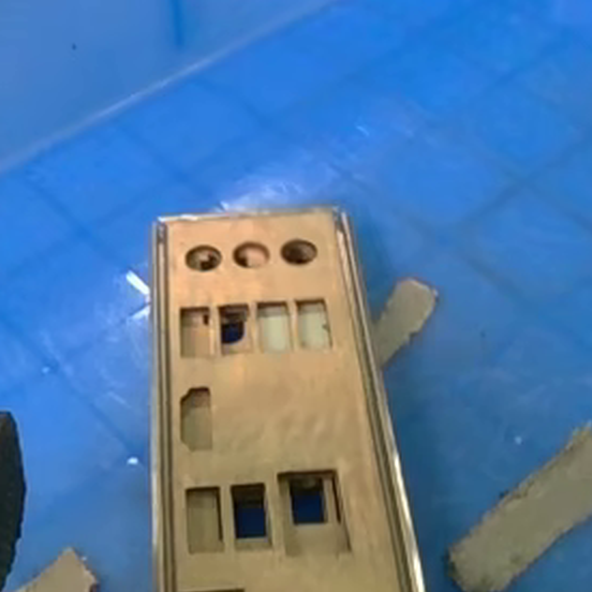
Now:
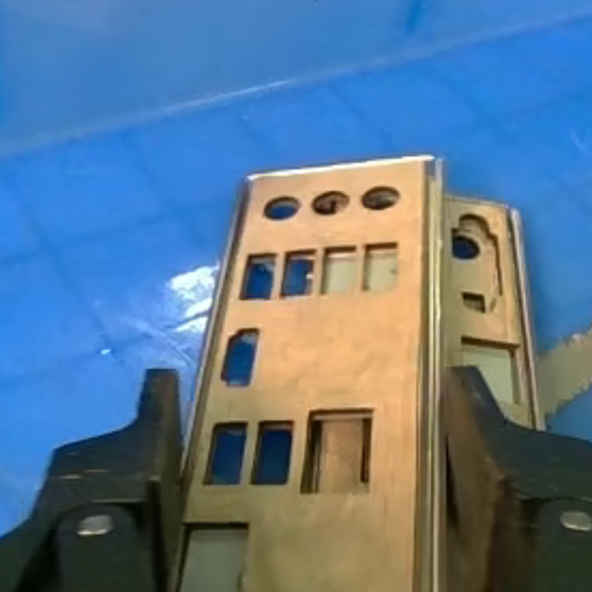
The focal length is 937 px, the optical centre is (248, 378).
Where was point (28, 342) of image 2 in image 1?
out of view
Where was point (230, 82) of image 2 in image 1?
[16, 144]
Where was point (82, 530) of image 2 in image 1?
on the gripper
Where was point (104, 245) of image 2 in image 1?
out of view
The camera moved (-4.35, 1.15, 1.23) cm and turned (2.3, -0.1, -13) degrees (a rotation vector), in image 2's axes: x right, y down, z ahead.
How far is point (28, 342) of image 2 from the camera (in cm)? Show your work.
Same point in image 1: out of view, so can't triangulate
Depth by eye ≈ 19.0 cm
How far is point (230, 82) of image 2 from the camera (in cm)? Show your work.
Same point in image 1: (16, 144)
Lens distortion: small
With the camera's turn undone = (16, 144) rotated by (-2.3, 0.1, 13) degrees = (74, 138)
Disparity in x = 74 − 230 = -156 px
Pixels from centre = 74 − 248 = -174 px
Depth = (focal length × move right − pixels from centre × move ahead) ÷ disparity = (937 × (-4.35) − (-174) × 1.23) ÷ (-156) = (-4075.95 − (-214.02)) ÷ (-156) = -3861.93 ÷ (-156) = 24.8 cm
